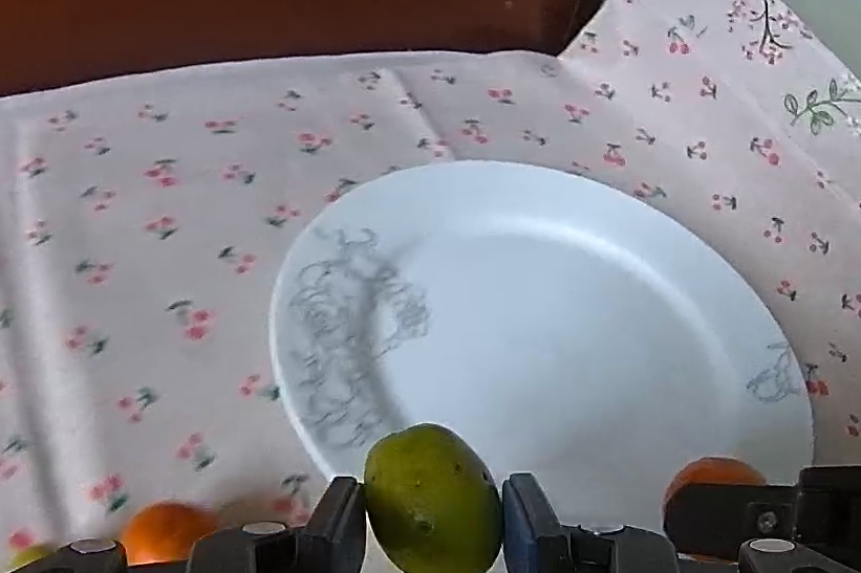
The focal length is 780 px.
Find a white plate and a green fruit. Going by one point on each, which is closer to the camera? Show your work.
White plate: at (534, 312), depth ≈ 30.2 cm
Green fruit: at (429, 491), depth ≈ 13.9 cm
Compare the depths: 13.9 < 30.2
Closer: green fruit
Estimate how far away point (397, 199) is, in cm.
32.0
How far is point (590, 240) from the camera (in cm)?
33.4
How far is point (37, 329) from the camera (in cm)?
24.7
